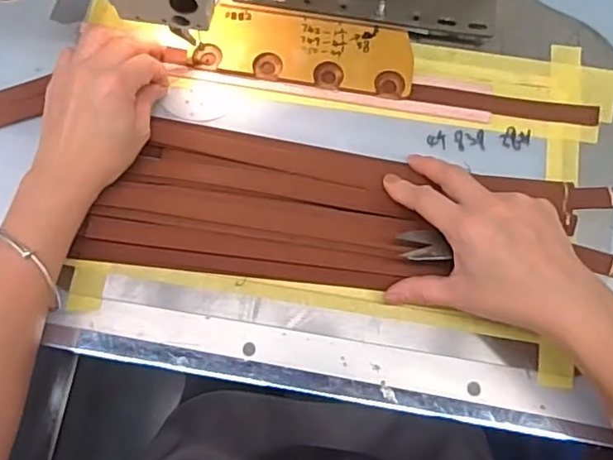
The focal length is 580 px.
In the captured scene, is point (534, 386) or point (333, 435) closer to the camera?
point (534, 386)

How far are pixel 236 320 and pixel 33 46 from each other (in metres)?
0.291

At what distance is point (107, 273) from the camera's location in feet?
1.370

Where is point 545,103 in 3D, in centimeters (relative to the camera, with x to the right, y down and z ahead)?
(19.4, -10.3, 48.0)

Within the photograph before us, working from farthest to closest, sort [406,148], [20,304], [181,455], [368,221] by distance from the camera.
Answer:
[181,455] > [406,148] > [368,221] > [20,304]

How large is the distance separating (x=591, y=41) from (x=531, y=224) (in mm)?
227

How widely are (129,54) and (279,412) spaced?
0.411m

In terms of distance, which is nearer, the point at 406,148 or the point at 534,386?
the point at 534,386

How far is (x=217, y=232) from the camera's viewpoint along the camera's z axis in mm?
415

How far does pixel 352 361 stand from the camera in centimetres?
41.0

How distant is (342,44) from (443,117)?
0.335 feet

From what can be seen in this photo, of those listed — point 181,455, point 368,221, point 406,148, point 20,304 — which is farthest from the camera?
point 181,455

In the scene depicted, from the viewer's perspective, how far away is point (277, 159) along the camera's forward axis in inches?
17.55

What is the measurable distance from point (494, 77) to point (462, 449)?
396mm

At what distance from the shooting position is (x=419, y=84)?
0.473m

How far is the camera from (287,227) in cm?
40.6

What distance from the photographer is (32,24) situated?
0.478 metres

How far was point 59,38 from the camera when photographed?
479 millimetres

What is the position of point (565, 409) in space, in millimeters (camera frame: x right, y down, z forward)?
(178, 124, 408)

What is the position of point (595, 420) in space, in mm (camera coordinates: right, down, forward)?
(196, 130, 402)

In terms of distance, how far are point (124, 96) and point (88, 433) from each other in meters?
0.932

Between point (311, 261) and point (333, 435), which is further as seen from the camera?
point (333, 435)

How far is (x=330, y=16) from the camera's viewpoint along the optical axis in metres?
0.478
